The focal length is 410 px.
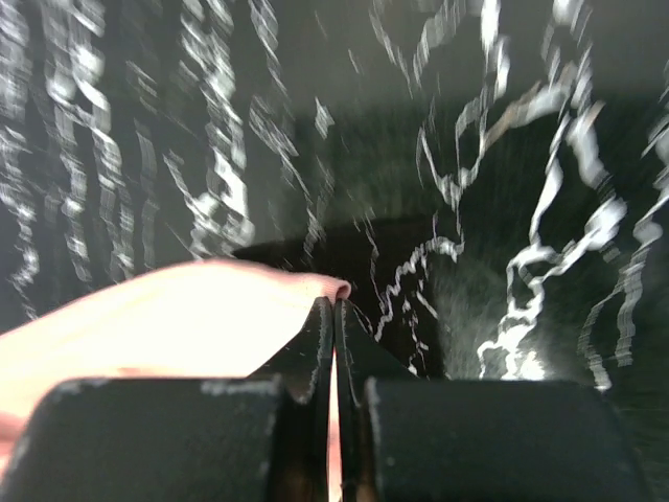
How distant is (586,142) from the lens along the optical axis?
0.188m

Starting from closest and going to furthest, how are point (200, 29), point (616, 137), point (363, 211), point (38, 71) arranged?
point (616, 137), point (363, 211), point (200, 29), point (38, 71)

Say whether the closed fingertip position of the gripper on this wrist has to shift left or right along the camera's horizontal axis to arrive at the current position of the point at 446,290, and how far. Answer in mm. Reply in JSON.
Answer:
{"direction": "right", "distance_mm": 63}

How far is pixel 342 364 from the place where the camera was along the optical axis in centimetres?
9.1

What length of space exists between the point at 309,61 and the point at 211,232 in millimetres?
139

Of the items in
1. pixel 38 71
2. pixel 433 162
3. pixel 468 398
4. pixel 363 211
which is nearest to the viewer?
pixel 468 398

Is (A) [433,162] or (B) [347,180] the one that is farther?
(B) [347,180]

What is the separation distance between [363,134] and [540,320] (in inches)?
5.51

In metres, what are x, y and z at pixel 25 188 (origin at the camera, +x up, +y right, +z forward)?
(0.067, -0.313, 0.405)

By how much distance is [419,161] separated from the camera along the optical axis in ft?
0.735

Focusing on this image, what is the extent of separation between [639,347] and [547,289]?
0.159ft

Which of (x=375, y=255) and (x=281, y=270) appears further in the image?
(x=281, y=270)

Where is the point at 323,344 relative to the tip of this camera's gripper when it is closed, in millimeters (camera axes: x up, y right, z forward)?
(-3, -2, -48)

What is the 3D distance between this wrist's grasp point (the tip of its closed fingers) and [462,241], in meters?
0.104

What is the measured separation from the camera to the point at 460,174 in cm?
21.6

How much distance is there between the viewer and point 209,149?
288mm

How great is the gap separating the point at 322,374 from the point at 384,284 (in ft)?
0.551

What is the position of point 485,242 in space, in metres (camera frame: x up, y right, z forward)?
(0.007, 0.078, 0.217)

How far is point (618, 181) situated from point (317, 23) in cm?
18.0

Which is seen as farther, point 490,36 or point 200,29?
point 200,29

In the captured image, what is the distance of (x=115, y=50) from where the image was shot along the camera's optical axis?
1.023 ft

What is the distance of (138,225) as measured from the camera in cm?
33.8

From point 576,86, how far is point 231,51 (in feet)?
0.667

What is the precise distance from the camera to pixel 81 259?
38.4 cm

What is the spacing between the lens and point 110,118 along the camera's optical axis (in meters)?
0.329

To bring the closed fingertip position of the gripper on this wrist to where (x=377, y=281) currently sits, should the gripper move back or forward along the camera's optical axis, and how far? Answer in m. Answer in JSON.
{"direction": "forward", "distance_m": 0.100}

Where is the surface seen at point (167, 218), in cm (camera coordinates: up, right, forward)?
(2.9, -13.4, 32.1)
